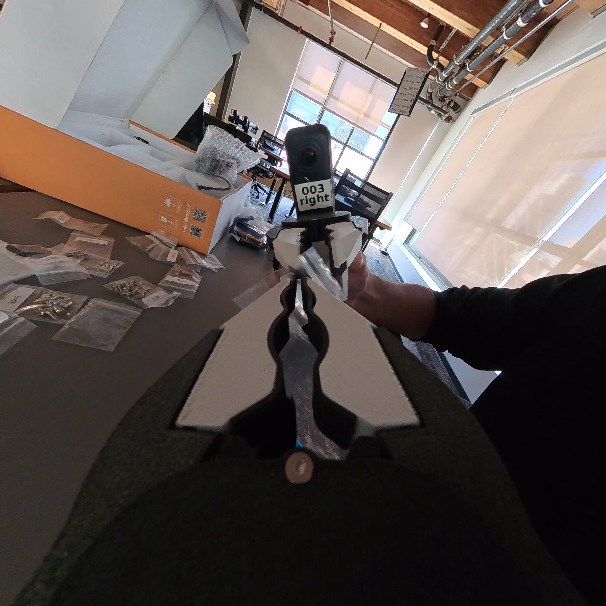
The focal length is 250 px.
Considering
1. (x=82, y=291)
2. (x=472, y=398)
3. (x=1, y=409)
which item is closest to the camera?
(x=1, y=409)

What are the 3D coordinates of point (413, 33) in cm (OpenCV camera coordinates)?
(174.9, -427.2, 403.1)

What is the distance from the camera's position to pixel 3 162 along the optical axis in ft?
1.040

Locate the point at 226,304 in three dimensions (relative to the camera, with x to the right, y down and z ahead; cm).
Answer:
(-9.5, 0.2, 31.6)

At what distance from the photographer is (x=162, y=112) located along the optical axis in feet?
1.825

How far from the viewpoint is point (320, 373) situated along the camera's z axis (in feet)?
0.253

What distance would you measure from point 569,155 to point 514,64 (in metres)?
2.909

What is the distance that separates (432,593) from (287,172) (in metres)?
2.615

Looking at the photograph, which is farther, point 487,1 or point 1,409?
point 487,1

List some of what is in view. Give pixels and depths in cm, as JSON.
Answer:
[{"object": "table", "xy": [82, 393], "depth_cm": 16.9}, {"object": "open orange box", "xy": [108, 187], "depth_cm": 33.5}]

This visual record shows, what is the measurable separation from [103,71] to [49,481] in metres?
0.559

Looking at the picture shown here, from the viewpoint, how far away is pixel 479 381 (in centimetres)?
183.4

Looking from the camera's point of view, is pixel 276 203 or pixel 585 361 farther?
pixel 276 203

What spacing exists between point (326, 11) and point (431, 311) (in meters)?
6.549

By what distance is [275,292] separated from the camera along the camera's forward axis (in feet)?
0.386

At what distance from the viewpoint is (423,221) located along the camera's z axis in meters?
4.357

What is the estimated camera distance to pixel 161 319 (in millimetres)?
250

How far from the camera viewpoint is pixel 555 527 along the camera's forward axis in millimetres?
214
